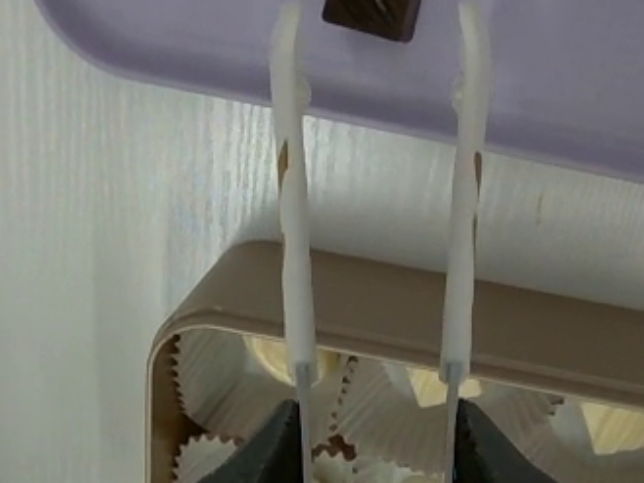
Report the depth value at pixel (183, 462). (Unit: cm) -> 27.3
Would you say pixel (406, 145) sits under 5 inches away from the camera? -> nope
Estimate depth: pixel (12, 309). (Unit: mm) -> 302
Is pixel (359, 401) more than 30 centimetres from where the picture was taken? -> nope
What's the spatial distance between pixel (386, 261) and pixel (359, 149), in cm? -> 4.0
